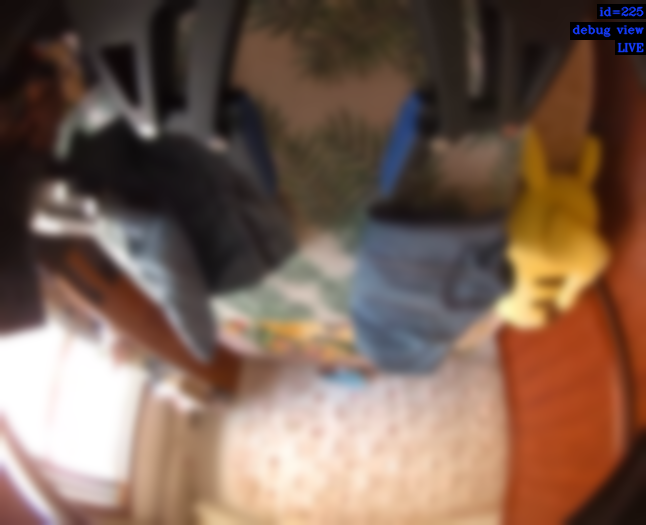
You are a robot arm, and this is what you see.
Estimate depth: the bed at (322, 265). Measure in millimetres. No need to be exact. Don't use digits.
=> three hundred eleven millimetres
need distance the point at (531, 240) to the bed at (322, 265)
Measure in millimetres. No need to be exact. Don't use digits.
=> three hundred eighty-five millimetres
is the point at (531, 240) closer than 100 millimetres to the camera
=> no
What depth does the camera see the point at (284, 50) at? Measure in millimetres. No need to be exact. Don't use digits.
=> one hundred thirty-four millimetres
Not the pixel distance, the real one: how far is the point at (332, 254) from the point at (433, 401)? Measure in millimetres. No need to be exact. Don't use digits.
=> one thousand eight hundred thirty-seven millimetres
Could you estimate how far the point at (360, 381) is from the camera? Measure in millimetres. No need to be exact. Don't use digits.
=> one thousand seven hundred forty-three millimetres
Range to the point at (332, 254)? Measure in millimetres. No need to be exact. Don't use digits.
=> two hundred ninety-three millimetres
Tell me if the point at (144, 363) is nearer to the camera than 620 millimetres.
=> no
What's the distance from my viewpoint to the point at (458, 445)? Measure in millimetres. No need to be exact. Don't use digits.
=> one thousand two hundred thirty-three millimetres
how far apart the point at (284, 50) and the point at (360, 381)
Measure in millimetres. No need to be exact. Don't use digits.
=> one thousand nine hundred eighty-five millimetres
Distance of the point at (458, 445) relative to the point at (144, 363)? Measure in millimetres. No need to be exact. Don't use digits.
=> two thousand three hundred forty-four millimetres
